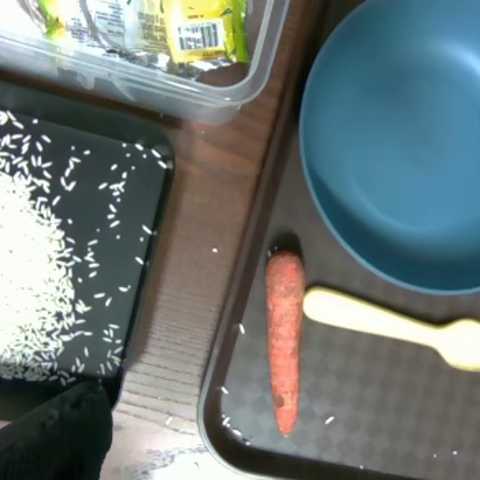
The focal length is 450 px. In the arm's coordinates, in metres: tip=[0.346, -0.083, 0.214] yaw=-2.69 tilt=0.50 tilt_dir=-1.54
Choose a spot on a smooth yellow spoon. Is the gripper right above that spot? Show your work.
Smooth yellow spoon: pixel (465, 341)
Going straight down, the gripper lands at: (231, 293)
Gap right in the image ≈ 0.177 m
Gap up in the image ≈ -0.039 m
Image right, in the arm's axes = (cos(yaw), sin(yaw)) = (cos(-2.69), sin(-2.69)) = (-0.900, -0.436)
Image up, in the arm's axes = (-sin(yaw), cos(yaw)) = (0.436, -0.900)
Move = gap right × image right + gap up × image up = 0.177 × (-0.900, -0.436) + (-0.039) × (0.436, -0.900) = (-0.176, -0.042) m
Target = tip + move = (0.346, -0.083) + (-0.176, -0.042) = (0.170, -0.125) m
Length of the move = √((-0.176)² + (-0.042)²) = 0.181 m
Lined up (within 0.02 m)? 0.181 ≥ 0.02, so no
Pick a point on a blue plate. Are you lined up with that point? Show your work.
Blue plate: pixel (441, 97)
Going straight down, the gripper lands at: (231, 293)
Gap right in the image ≈ 0.155 m
Gap up in the image ≈ 0.145 m
Image right, in the arm's axes = (cos(yaw), sin(yaw)) = (cos(-2.69), sin(-2.69)) = (-0.900, -0.436)
Image up, in the arm's axes = (-sin(yaw), cos(yaw)) = (0.436, -0.900)
Move = gap right × image right + gap up × image up = 0.155 × (-0.900, -0.436) + 0.145 × (0.436, -0.900) = (-0.076, -0.198) m
Target = tip + move = (0.346, -0.083) + (-0.076, -0.198) = (0.270, -0.281) m
Length of the move = √((-0.076)² + (-0.198)²) = 0.212 m
Lined up (within 0.02 m)? 0.212 ≥ 0.02, so no
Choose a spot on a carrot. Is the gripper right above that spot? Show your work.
Carrot: pixel (286, 279)
Going straight down, the gripper lands at: (231, 293)
Gap right in the image ≈ 0.033 m
Gap up in the image ≈ 0.012 m
Image right, in the arm's axes = (cos(yaw), sin(yaw)) = (cos(-2.69), sin(-2.69)) = (-0.900, -0.436)
Image up, in the arm's axes = (-sin(yaw), cos(yaw)) = (0.436, -0.900)
Move = gap right × image right + gap up × image up = 0.033 × (-0.900, -0.436) + 0.012 × (0.436, -0.900) = (-0.024, -0.025) m
Target = tip + move = (0.346, -0.083) + (-0.024, -0.025) = (0.322, -0.108) m
Length of the move = √((-0.024)² + (-0.025)²) = 0.035 m
Lined up (within 0.02 m)? 0.035 ≥ 0.02, so no
